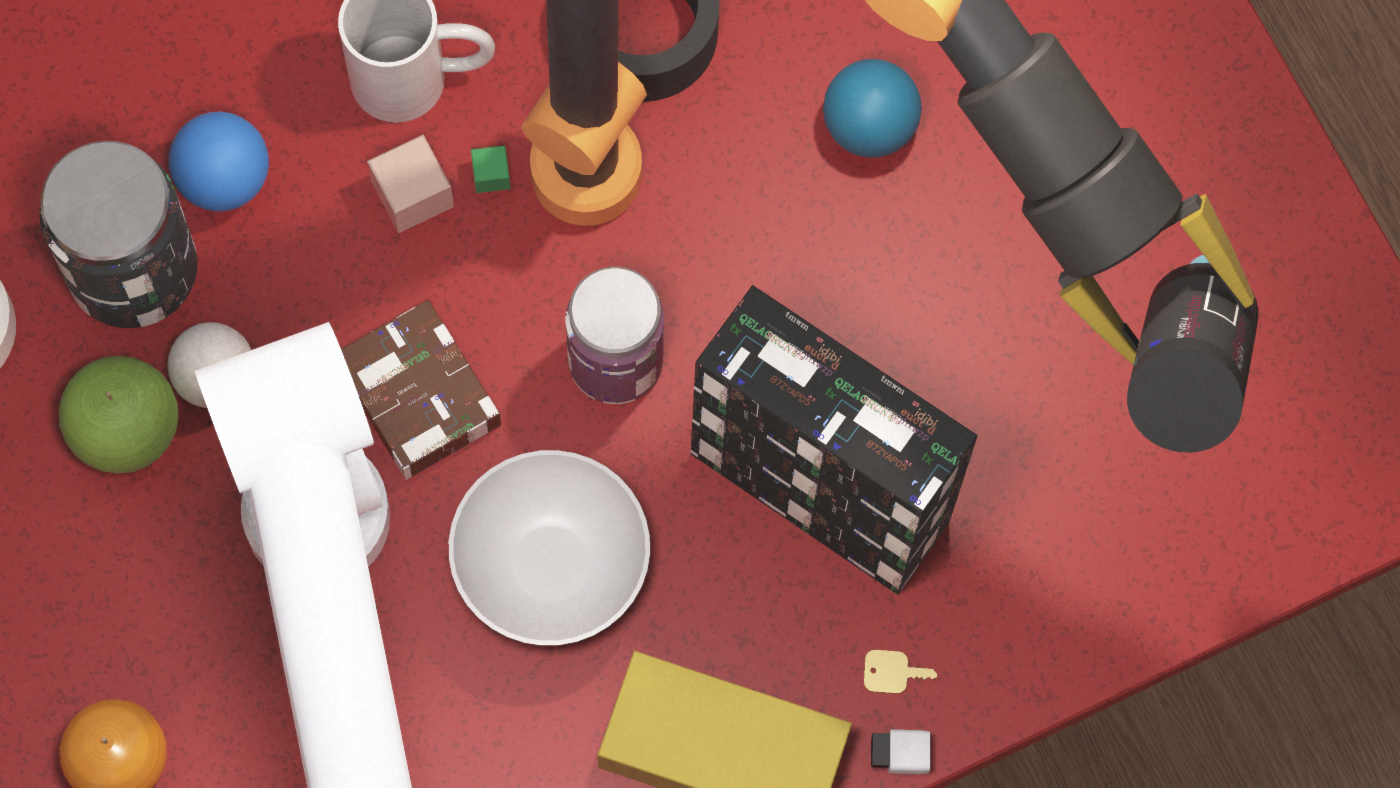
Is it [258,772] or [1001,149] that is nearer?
[1001,149]

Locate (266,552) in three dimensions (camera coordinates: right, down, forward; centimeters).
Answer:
(-23.8, 8.7, 193.2)

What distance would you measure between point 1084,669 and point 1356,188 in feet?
1.280

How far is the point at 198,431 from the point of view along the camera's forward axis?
233.8 centimetres

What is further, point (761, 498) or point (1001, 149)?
point (761, 498)

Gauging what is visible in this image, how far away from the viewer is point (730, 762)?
223.6 centimetres

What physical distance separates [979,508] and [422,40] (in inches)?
19.65

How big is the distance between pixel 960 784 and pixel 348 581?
1321 millimetres

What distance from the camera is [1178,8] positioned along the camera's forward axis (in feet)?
8.007

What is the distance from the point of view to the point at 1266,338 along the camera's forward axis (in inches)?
93.31

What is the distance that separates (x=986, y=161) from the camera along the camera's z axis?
2.404 m

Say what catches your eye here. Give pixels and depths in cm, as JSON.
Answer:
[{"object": "key", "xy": [891, 672], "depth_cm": 229.4}, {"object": "bottle", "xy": [1191, 361], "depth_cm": 193.7}]

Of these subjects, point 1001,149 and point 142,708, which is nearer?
point 1001,149

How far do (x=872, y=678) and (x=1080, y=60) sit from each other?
462 mm

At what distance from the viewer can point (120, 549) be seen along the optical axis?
2313mm

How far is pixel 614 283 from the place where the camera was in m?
2.257

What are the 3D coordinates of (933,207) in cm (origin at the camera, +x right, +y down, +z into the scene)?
(15.9, -12.7, 239.4)

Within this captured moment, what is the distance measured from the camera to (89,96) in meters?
2.407
